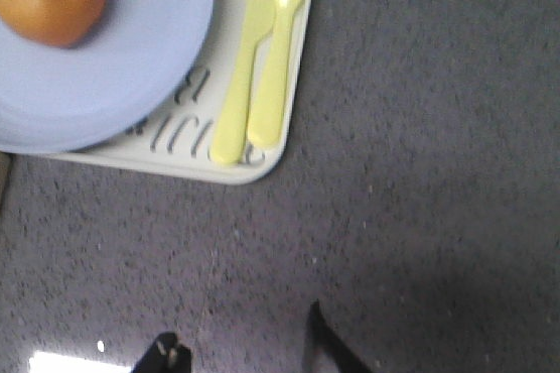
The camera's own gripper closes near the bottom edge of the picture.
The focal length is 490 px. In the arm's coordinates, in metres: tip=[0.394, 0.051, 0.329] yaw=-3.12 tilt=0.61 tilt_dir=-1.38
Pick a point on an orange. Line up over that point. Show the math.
Orange: at (50, 22)
Where the gripper would land: (285, 358)
Offset right in the picture ≈ -0.135 m
Offset up in the picture ≈ 0.210 m
Picture right, in the arm's axes = (cos(yaw), sin(yaw)) = (cos(-3.12), sin(-3.12)) = (-1.000, -0.022)
Picture up, in the arm's axes = (-sin(yaw), cos(yaw)) = (0.022, -1.000)
Move = offset right * picture right + offset up * picture up = -0.135 * (-1.000, -0.022) + 0.210 * (0.022, -1.000) = (0.140, -0.207) m
New position = tip + move = (0.394, 0.051) + (0.140, -0.207) = (0.534, -0.156) m
Distance to move = sqrt(0.140^2 + (-0.207)^2) = 0.250 m
Lined up to begin with (within 0.02 m)? 0.250 >= 0.02, so no
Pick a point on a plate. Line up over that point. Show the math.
Plate: at (19, 95)
Where the gripper would land: (285, 358)
Offset right in the picture ≈ -0.183 m
Offset up in the picture ≈ 0.190 m
Picture right, in the arm's axes = (cos(yaw), sin(yaw)) = (cos(-3.12), sin(-3.12)) = (-1.000, -0.022)
Picture up, in the arm's axes = (-sin(yaw), cos(yaw)) = (0.022, -1.000)
Move = offset right * picture right + offset up * picture up = -0.183 * (-1.000, -0.022) + 0.190 * (0.022, -1.000) = (0.187, -0.186) m
New position = tip + move = (0.394, 0.051) + (0.187, -0.186) = (0.581, -0.135) m
Distance to move = sqrt(0.187^2 + (-0.186)^2) = 0.264 m
Lined up to begin with (within 0.02 m)? 0.264 >= 0.02, so no
